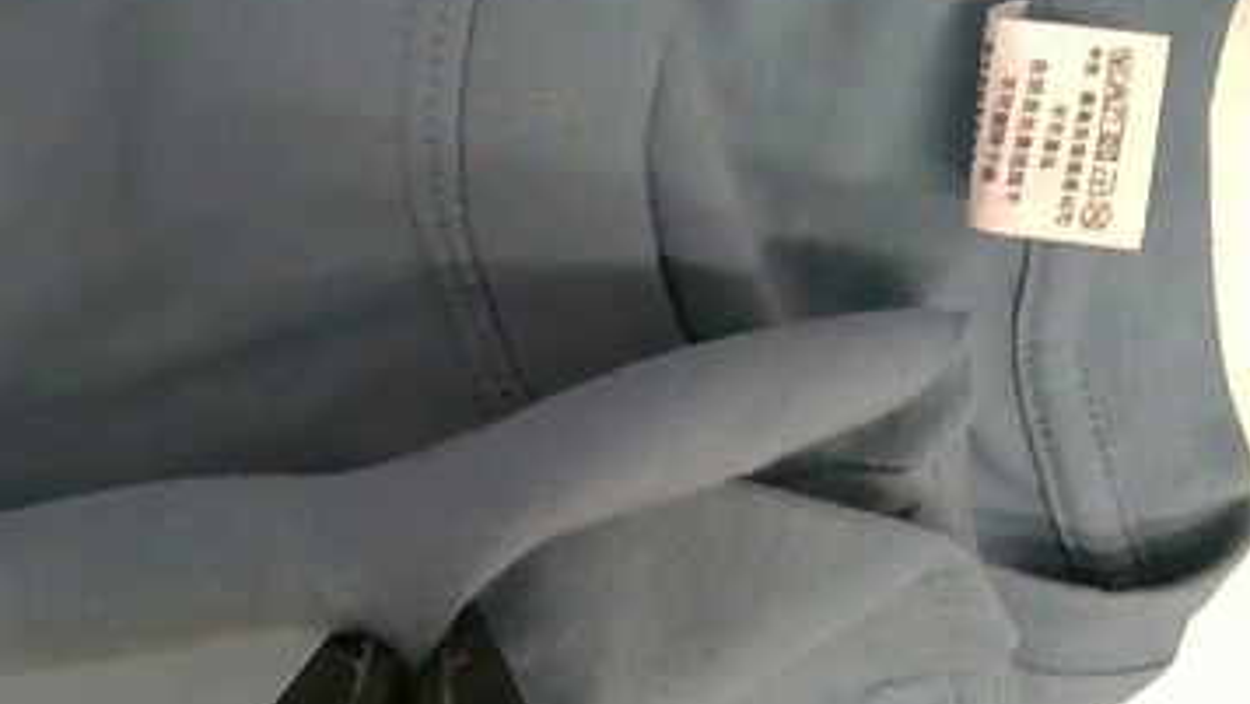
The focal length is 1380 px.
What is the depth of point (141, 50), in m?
0.156
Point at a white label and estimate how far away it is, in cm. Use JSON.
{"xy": [1066, 120], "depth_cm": 15.9}
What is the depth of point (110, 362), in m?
0.178
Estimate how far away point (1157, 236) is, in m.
0.187
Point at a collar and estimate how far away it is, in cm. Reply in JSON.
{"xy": [544, 33], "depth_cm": 16.1}
